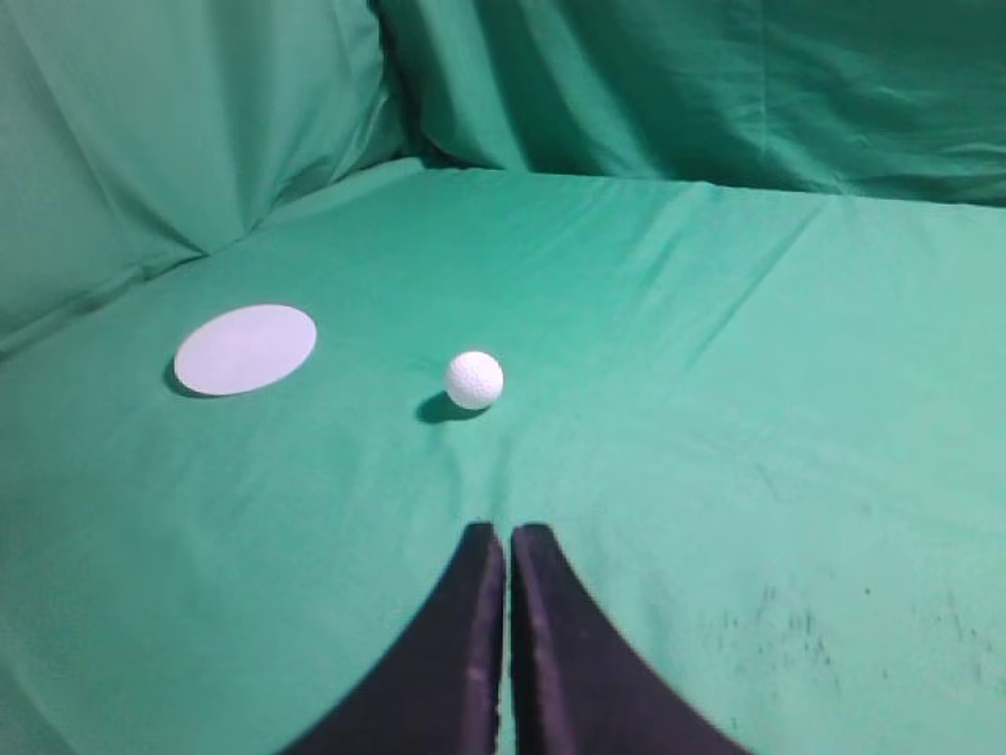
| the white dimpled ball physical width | 40 millimeters |
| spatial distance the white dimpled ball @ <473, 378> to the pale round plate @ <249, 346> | 255 millimeters |
